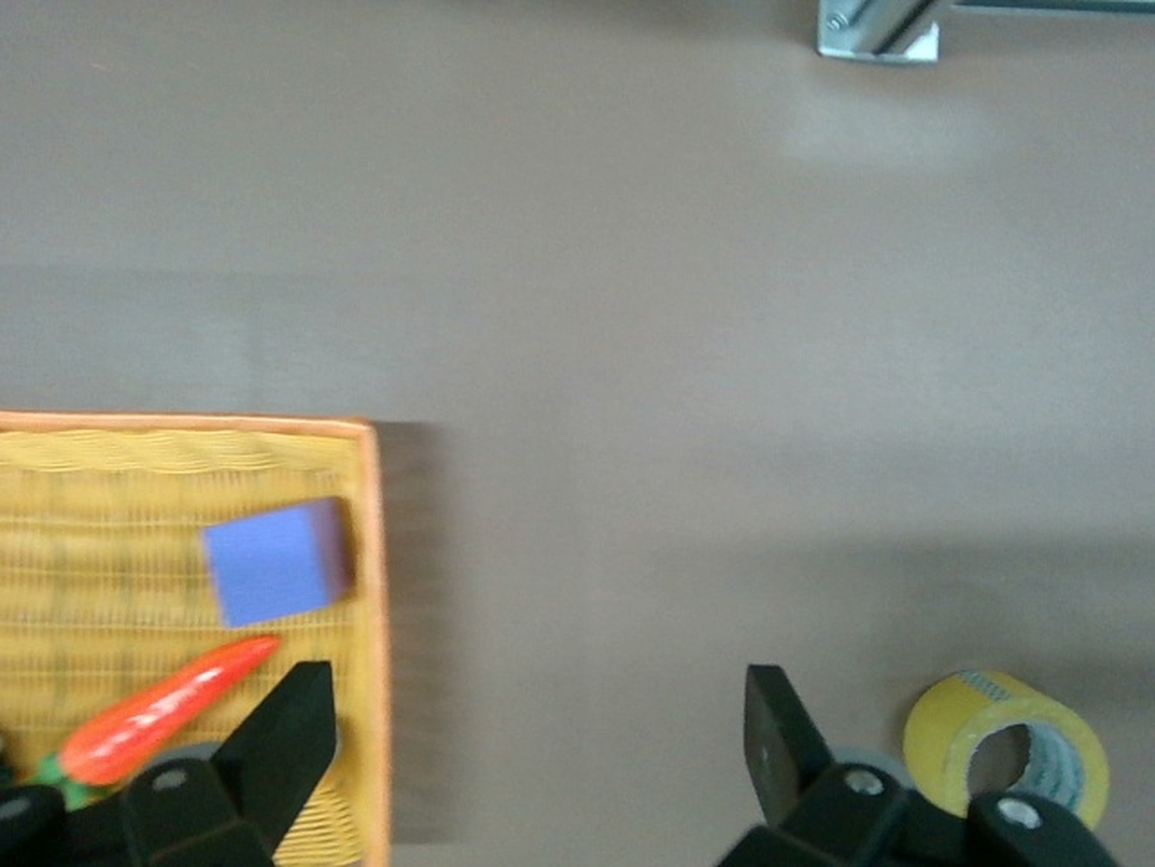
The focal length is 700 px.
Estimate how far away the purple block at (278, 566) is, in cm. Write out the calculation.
True size ≈ 6.1 cm
Edge pixels: (266, 511), (289, 615)
Size in pixels = sqrt((289 - 266)^2 + (615 - 511)^2) = 107 px
Distance from the camera = focal length * true size / size in pixels = 700 * 6.1 / 107 = 39.9 cm
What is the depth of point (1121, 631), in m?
0.488
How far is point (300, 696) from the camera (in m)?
0.133
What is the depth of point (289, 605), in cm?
40.1
